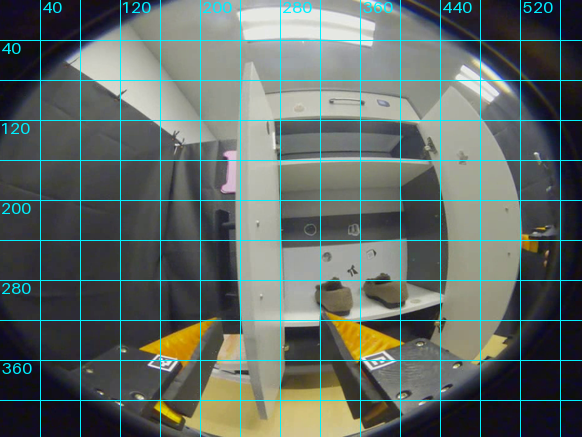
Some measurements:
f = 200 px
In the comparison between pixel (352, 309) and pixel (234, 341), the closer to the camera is pixel (352, 309).
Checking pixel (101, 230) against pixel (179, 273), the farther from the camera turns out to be pixel (179, 273).
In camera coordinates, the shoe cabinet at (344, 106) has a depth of 50.4 cm.
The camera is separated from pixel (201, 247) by 99.6 cm.
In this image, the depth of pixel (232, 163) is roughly 114.4 cm.
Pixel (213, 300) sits 93.4 cm from the camera.
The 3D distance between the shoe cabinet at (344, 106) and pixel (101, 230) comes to 111.0 cm.
